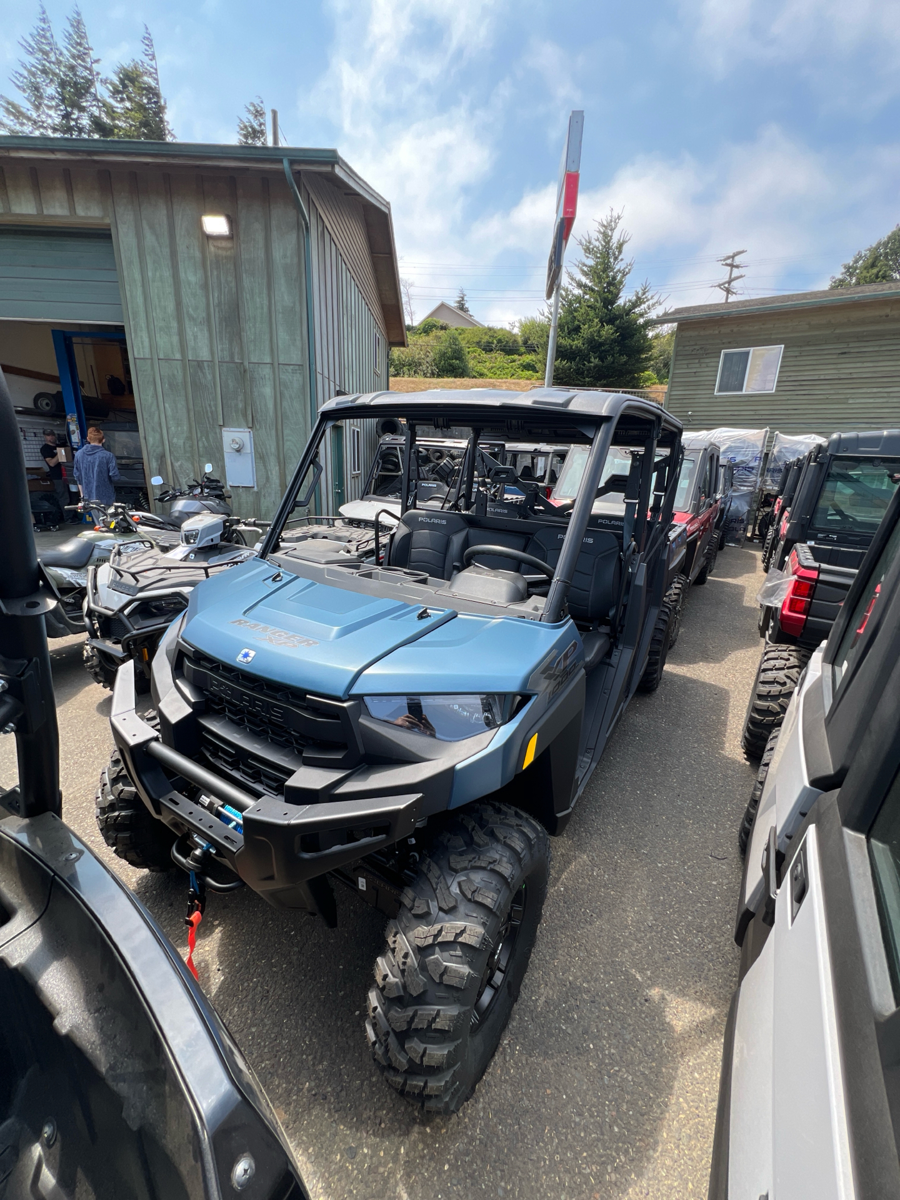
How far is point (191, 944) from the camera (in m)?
1.712
